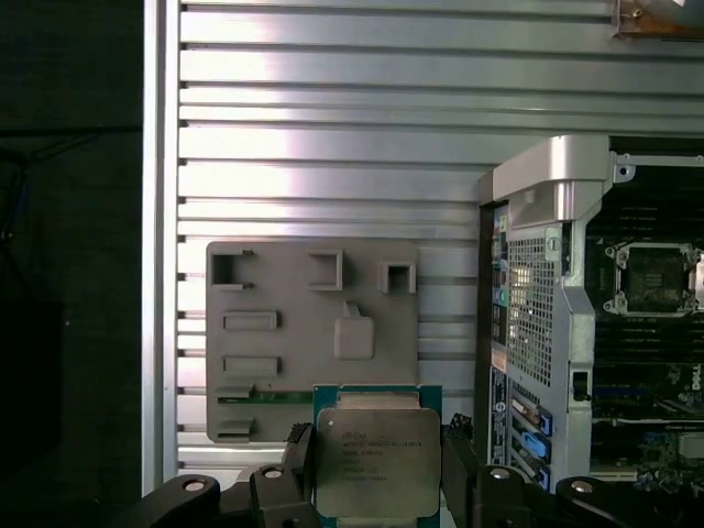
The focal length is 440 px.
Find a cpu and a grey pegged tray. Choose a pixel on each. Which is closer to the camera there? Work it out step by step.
Cpu: at (367, 460), depth: about 14.8 cm
Grey pegged tray: at (314, 319), depth: about 44.9 cm
Comparison: 14.8 < 44.9
Closer to the camera: cpu
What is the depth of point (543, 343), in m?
0.326
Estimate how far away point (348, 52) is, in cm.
45.0
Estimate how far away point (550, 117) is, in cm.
45.5
